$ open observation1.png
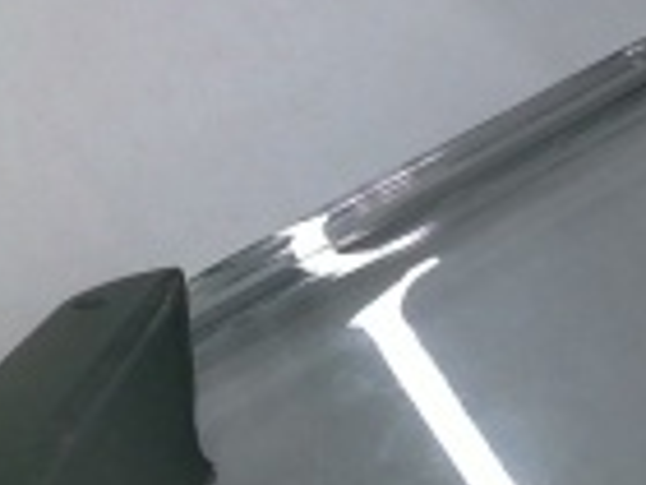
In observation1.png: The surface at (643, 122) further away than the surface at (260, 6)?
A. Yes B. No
B.

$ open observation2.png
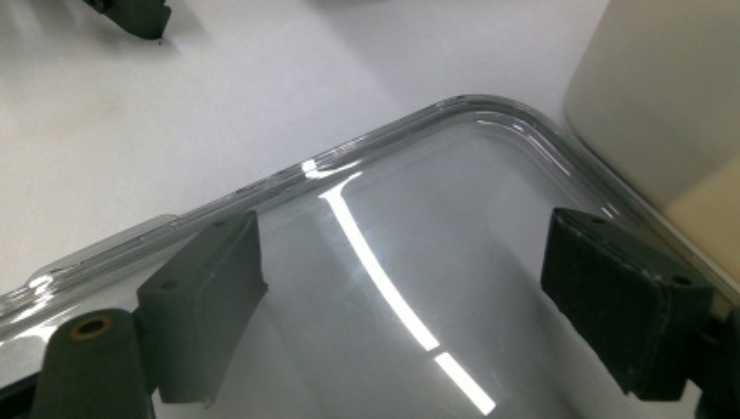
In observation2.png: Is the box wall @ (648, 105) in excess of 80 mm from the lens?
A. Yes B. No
A.

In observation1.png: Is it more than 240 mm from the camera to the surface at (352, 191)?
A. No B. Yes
A.

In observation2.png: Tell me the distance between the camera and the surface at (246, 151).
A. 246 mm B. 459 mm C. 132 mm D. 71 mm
C.

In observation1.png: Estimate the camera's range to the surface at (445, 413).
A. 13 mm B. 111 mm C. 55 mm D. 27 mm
B.

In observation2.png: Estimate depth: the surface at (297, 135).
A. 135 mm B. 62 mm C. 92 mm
A.

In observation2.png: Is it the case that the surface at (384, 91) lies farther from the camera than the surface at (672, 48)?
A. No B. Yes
B.

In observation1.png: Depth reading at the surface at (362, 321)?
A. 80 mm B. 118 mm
B.

